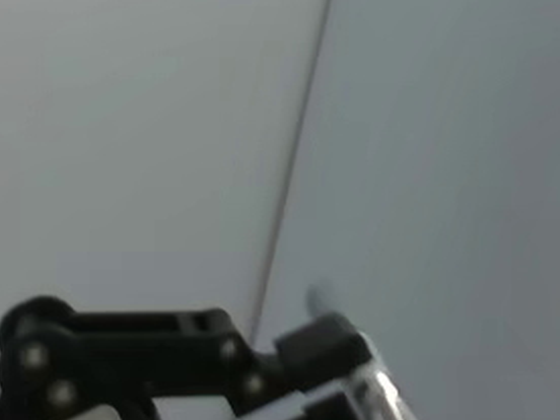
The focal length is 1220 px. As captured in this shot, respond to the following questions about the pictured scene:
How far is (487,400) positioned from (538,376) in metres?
0.036

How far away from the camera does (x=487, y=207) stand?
31.32 inches

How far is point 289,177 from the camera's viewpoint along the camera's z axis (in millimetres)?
996

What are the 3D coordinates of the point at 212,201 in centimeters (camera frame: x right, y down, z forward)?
(-5.3, -0.6, 95.4)

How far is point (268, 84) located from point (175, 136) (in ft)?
0.341

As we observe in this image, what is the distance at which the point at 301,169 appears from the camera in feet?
3.241

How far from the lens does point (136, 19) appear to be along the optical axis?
0.945 m

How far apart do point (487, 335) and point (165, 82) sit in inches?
13.44

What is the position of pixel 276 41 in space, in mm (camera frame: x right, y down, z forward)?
(-2, -140, 1018)

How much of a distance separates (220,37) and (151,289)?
0.717ft

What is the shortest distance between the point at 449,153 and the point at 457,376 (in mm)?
168

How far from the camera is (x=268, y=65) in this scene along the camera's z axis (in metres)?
1.008

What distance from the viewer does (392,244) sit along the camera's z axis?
857 millimetres

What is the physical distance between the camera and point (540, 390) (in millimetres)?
702

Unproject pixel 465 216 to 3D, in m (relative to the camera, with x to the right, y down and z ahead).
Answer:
(0.121, 0.004, 0.809)

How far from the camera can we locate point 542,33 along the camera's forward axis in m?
0.817

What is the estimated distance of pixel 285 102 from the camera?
3.319 feet
